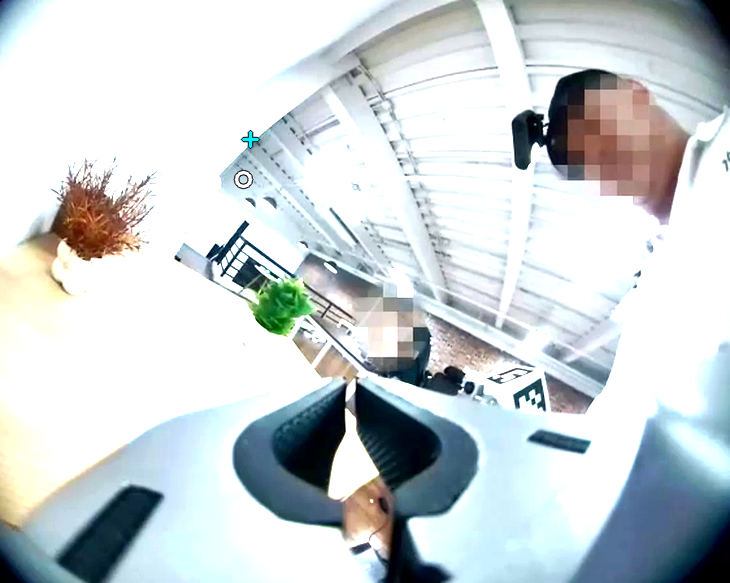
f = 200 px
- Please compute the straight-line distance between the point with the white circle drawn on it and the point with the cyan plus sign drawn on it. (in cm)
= 437.0
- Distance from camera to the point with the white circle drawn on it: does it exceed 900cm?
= No.
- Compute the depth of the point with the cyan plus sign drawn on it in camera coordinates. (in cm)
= 101.3
